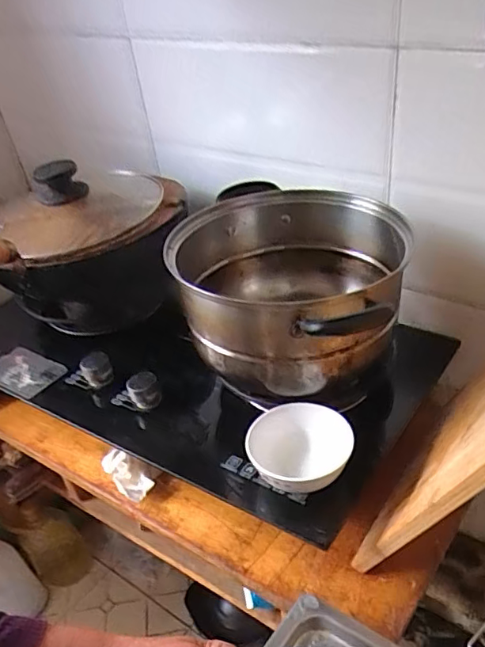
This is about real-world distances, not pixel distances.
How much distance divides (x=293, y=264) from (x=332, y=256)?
0.176ft

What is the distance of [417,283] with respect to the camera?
29.83 inches

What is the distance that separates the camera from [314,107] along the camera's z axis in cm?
85.9

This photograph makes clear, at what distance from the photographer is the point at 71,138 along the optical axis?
1079mm

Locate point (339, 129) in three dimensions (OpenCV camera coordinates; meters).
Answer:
(0.150, -0.283, 0.859)

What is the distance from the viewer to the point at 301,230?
0.722 m

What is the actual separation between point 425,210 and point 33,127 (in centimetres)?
77.4

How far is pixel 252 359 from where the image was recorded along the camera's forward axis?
556mm

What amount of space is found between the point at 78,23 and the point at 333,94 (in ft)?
1.329

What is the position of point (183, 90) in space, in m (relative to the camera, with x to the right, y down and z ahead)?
(-0.097, -0.397, 1.041)

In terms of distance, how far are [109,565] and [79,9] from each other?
1169 mm

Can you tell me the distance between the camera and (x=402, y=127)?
75.3 centimetres

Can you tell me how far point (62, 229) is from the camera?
2.757 feet

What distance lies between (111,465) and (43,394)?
0.451ft

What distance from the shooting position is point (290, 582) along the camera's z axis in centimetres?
56.6

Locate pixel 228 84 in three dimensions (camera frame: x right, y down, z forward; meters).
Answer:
(-0.018, -0.380, 0.964)

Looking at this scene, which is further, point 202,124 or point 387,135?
point 202,124

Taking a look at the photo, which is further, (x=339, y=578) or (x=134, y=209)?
(x=134, y=209)

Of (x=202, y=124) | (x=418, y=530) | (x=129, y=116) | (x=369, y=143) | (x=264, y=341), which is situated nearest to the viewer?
(x=418, y=530)

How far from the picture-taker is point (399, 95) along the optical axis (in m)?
0.697

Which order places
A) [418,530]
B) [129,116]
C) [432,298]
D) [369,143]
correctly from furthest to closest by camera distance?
[129,116]
[369,143]
[432,298]
[418,530]

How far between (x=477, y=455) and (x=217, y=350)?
0.935ft

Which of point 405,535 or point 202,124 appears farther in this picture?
point 202,124
